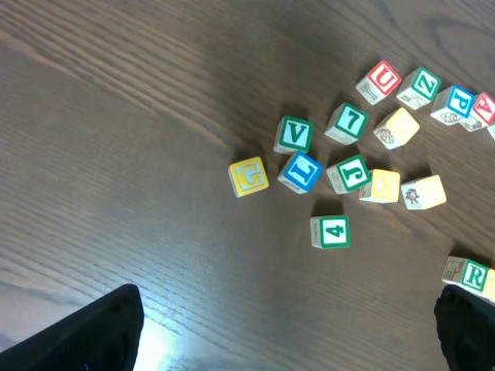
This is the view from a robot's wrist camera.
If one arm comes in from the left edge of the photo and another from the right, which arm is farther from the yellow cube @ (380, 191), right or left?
Left.
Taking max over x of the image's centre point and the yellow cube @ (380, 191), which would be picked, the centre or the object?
The object.
